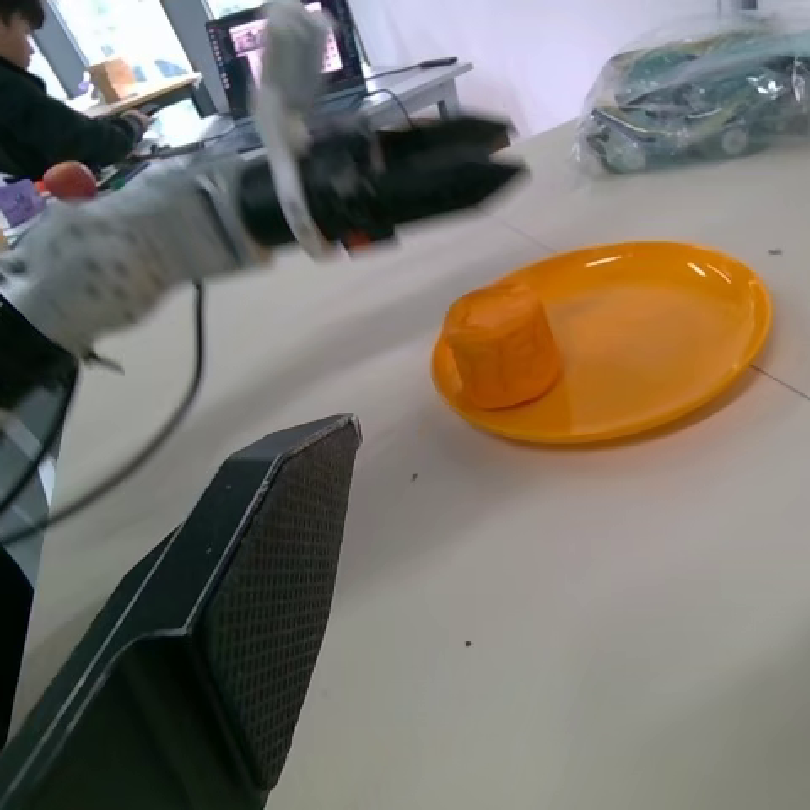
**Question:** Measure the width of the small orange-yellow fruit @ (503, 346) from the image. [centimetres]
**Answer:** 5.4

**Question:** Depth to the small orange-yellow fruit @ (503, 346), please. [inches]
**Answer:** 13.6

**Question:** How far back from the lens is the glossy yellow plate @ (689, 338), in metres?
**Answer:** 0.379

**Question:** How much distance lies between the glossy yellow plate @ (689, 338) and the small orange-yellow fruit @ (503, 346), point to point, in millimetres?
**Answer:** 111

